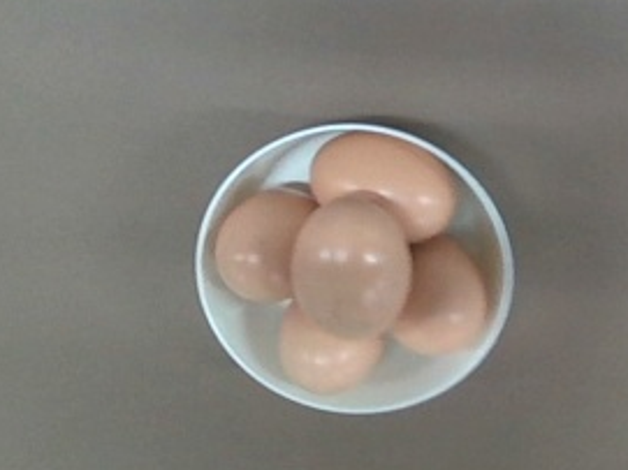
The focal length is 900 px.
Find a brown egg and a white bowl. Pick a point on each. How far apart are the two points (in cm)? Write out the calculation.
Brown egg: at (388, 167), depth ~ 32.8 cm
White bowl: at (249, 327), depth ~ 35.6 cm
Offset across the image ~ 8.5 cm
Depth offset = 35.6 - 32.8 = 2.8 cm
Total distance = sqrt(offset across the image**2 + depth offset**2) = sqrt(8.5**2 + 2.8**2) = 8.9 cm
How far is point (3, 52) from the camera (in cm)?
35.7
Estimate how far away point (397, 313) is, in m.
0.325
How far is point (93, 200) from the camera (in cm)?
37.5
